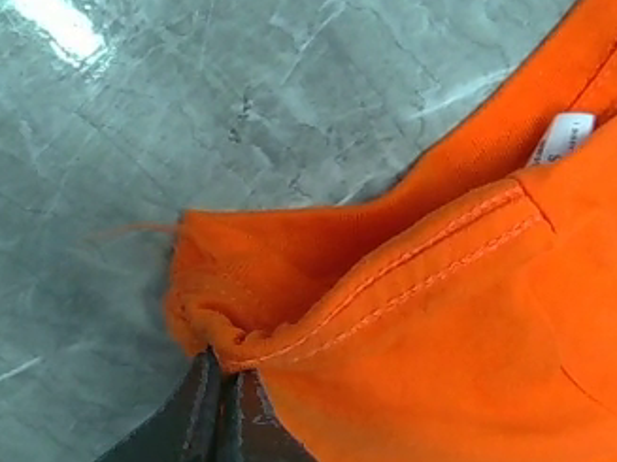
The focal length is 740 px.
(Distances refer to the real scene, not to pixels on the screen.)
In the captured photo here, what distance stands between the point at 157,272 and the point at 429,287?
6.4 cm

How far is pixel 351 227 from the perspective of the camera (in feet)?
0.590

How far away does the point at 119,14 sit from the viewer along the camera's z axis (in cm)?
15.4

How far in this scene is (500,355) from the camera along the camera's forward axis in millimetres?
190

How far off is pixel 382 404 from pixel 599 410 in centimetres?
6.9

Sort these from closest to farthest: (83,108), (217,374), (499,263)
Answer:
1. (217,374)
2. (83,108)
3. (499,263)

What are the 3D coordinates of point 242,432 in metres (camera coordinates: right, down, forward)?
(-0.009, 0.027, 0.098)

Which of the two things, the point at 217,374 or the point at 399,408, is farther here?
the point at 399,408

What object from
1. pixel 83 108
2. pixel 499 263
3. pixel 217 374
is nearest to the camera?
pixel 217 374

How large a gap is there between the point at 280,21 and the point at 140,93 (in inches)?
1.40

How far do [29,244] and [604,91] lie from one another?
0.151m

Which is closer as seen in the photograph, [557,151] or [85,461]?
[85,461]

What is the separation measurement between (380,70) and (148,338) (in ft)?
0.275

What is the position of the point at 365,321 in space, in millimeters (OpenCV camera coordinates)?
(13, 21, 171)

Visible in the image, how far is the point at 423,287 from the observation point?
17.5cm

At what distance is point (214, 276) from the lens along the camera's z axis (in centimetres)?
16.8

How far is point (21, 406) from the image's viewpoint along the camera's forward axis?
0.522 ft

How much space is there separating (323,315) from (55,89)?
7.4cm

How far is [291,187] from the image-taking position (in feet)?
0.578

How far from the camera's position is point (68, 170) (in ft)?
0.508

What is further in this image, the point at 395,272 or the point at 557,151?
the point at 557,151

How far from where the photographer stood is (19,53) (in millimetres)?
147

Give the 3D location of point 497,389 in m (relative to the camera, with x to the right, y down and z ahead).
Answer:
(0.049, 0.041, 0.192)
